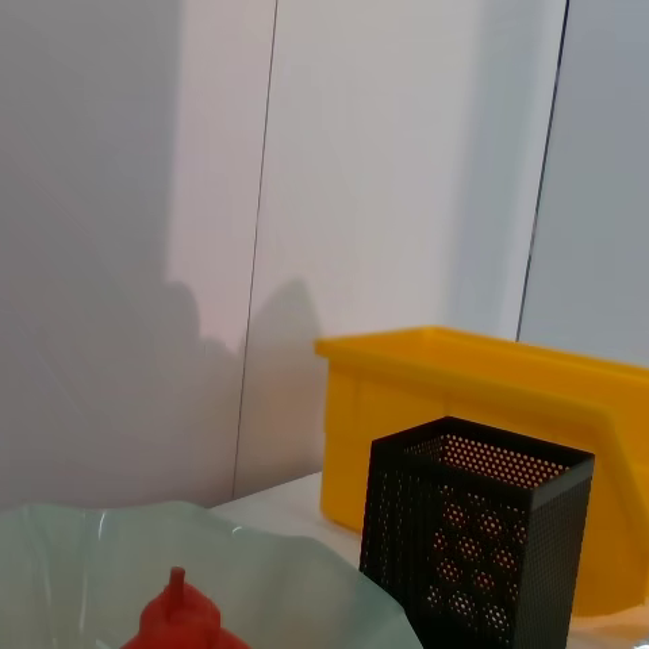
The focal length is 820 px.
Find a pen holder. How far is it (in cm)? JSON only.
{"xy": [472, 552], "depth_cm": 32.1}
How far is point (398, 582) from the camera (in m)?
0.344
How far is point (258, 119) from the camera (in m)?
0.540
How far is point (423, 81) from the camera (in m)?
0.663
